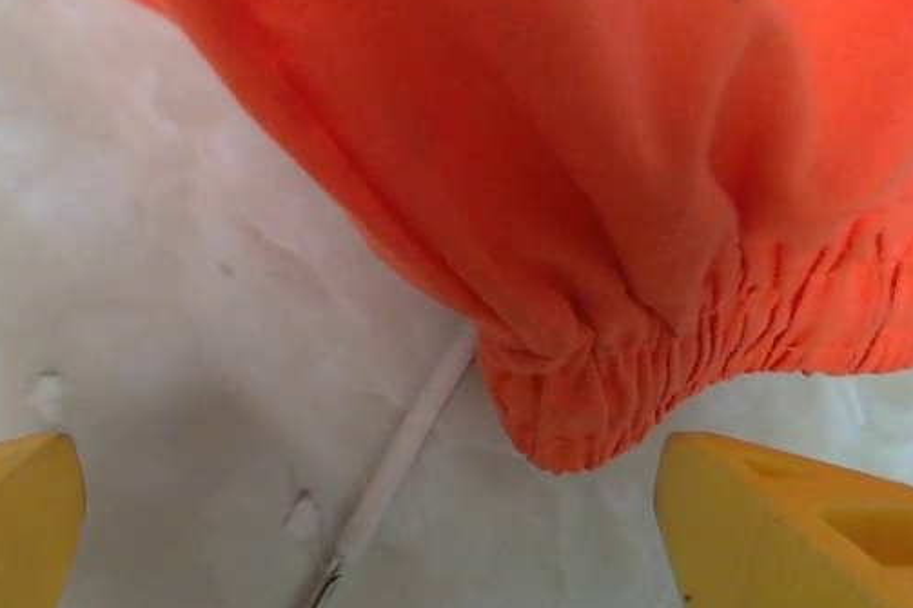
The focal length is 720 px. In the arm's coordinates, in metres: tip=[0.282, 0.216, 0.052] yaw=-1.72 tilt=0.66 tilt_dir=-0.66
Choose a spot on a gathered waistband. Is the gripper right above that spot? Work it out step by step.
Gathered waistband: at (730, 320)
Spot straight below the gripper: (288, 415)
Offset right in the image ≈ 0.083 m
Offset up in the image ≈ 0.017 m
Image right, in the arm's axes = (cos(yaw), sin(yaw)) = (cos(-1.72), sin(-1.72)) = (-0.149, -0.989)
Image up, in the arm's axes = (-sin(yaw), cos(yaw)) = (0.989, -0.149)
Move = offset right × image right + offset up × image up = 0.083 × (-0.149, -0.989) + 0.017 × (0.989, -0.149) = (0.004, -0.085) m
New position = tip + move = (0.282, 0.216) + (0.004, -0.085) = (0.286, 0.131) m
Length of the move = √(0.004² + (-0.085)²) = 0.085 m
Lined up (within 0.02 m)? 0.085 ≥ 0.02, so no
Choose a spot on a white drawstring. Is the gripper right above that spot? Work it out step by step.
White drawstring: at (403, 456)
Spot straight below the gripper: (288, 415)
Offset right in the image ≈ 0.024 m
Offset up in the image ≈ -0.010 m
Image right, in the arm's axes = (cos(yaw), sin(yaw)) = (cos(-1.72), sin(-1.72)) = (-0.149, -0.989)
Image up, in the arm's axes = (-sin(yaw), cos(yaw)) = (0.989, -0.149)
Move = offset right × image right + offset up × image up = 0.024 × (-0.149, -0.989) + (-0.010) × (0.989, -0.149) = (-0.013, -0.022) m
New position = tip + move = (0.282, 0.216) + (-0.013, -0.022) = (0.269, 0.194) m
Length of the move = √((-0.013)² + (-0.022)²) = 0.026 m
Lined up (within 0.02 m)? 0.026 ≥ 0.02, so no
